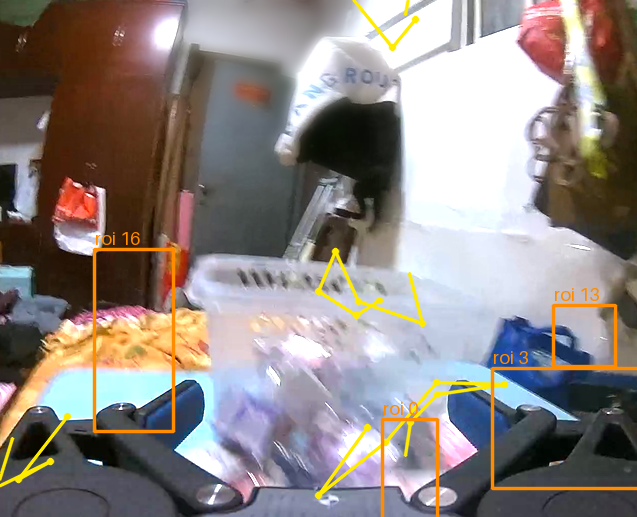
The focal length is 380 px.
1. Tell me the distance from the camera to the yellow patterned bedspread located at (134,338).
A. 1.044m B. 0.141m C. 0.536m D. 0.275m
A
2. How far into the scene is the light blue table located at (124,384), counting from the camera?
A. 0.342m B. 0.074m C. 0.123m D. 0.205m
A
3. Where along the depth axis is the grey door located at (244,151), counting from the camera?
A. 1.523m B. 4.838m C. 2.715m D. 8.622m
C
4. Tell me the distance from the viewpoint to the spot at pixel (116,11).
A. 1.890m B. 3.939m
A
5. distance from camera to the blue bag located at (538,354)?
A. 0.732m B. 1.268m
A
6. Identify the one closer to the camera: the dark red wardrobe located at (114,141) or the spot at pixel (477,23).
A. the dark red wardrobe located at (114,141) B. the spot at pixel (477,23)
B
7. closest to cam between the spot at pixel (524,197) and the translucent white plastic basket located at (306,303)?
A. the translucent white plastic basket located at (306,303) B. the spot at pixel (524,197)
A
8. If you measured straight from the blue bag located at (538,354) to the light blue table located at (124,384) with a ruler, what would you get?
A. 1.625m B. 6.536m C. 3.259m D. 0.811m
D
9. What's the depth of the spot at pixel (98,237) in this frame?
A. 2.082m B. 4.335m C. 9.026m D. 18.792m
A
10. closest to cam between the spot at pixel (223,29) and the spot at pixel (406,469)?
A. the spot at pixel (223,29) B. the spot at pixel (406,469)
B
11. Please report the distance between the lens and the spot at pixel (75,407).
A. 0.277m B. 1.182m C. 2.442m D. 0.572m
A
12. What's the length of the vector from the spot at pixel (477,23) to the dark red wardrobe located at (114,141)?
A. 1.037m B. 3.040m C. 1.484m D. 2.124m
D
